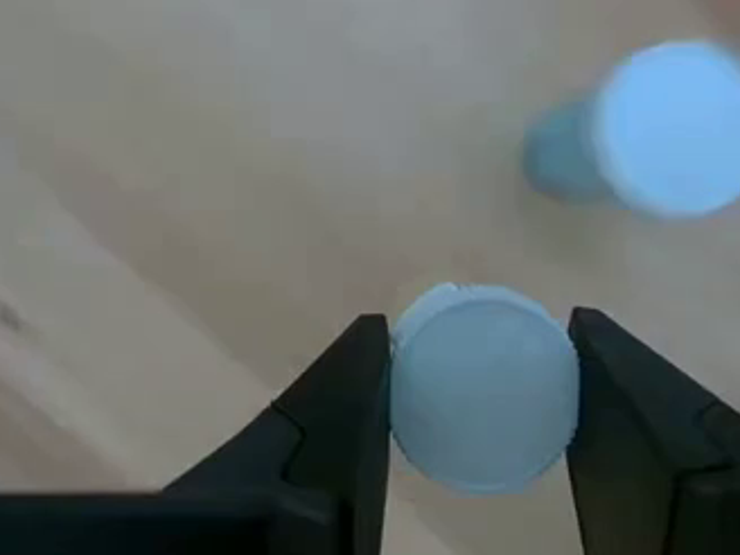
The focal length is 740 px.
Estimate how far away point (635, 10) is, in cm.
16.8
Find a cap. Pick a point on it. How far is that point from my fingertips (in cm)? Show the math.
Where the fingertips would meet: at (459, 350), depth ≈ 10.9 cm
Cap: at (486, 364), depth ≈ 9.3 cm
Forward = object depth - fingertip depth = 9.3 - 10.9 = -1.6 cm
Right of the fingertips ≈ 0.2 cm
Down from the fingertips ≈ -0.1 cm
Distance = √(forward² + right² + down²) = √((-1.6)² + 0.2² + (-0.1)²) = 1.6 cm
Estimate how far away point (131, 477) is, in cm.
31.5
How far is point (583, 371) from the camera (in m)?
0.089
